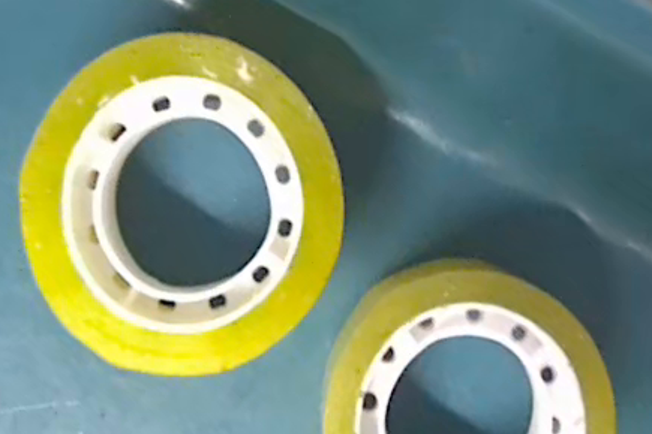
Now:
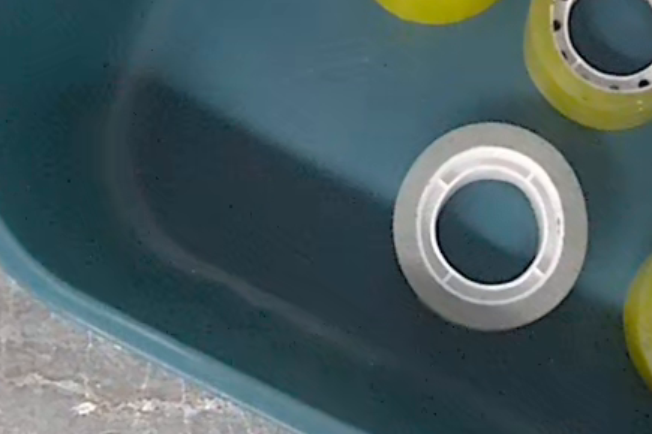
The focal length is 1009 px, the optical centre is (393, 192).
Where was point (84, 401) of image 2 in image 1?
out of view
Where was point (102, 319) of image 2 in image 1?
out of view
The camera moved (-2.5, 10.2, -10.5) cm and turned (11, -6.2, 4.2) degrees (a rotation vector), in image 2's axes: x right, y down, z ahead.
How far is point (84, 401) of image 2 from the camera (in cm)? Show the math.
In image 1: out of view, so can't triangulate
Depth by eye: about 26.2 cm
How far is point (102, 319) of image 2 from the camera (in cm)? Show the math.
In image 1: out of view, so can't triangulate
Depth by eye: about 19.5 cm
